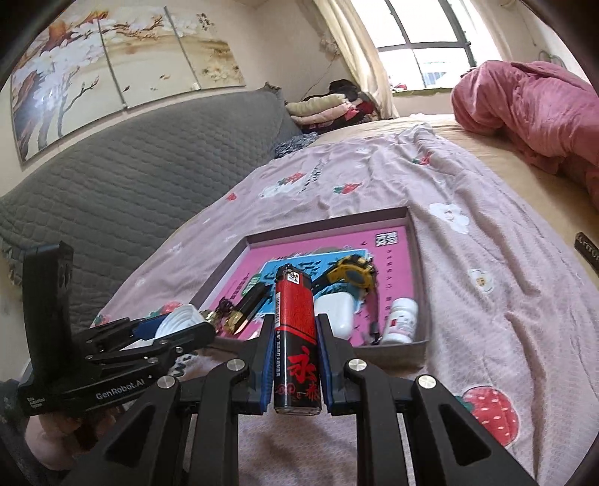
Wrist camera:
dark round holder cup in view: no
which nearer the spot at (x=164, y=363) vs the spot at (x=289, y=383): spot at (x=289, y=383)
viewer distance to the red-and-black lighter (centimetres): 10.0
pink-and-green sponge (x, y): can't see any pink-and-green sponge
